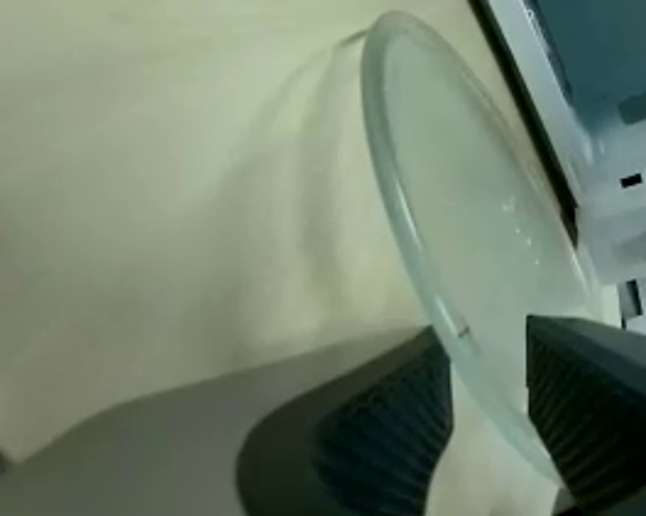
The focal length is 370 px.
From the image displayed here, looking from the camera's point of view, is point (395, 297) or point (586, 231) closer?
point (395, 297)

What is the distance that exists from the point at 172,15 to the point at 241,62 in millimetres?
26

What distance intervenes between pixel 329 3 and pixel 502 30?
0.209 meters

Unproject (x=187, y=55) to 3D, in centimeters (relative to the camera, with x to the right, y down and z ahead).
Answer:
(-4.3, -5.4, 10.3)

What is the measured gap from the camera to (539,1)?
0.359 meters

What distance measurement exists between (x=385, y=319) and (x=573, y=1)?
507 millimetres

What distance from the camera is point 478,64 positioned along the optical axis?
256 millimetres

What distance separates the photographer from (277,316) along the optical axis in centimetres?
11.6

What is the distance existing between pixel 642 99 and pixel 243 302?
49.4cm

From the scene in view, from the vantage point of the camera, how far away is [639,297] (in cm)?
402.6

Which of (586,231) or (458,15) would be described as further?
(586,231)

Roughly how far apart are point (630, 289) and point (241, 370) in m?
5.696

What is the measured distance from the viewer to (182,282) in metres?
0.099

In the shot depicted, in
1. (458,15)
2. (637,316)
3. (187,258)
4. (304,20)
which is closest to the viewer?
(187,258)

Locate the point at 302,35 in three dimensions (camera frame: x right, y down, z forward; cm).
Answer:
(-1.4, -8.4, 13.4)

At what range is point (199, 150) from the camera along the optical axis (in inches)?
4.15

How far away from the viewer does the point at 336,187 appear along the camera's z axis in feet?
0.453

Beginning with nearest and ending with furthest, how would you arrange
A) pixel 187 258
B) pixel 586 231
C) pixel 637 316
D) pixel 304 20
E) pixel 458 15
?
pixel 187 258, pixel 304 20, pixel 458 15, pixel 586 231, pixel 637 316

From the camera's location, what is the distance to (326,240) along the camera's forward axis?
132 millimetres

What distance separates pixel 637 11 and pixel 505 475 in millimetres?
552

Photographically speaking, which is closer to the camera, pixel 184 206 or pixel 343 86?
pixel 184 206

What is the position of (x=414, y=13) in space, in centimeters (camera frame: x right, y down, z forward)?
(4.7, -15.2, 19.6)

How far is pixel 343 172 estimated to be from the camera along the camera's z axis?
14.1 cm
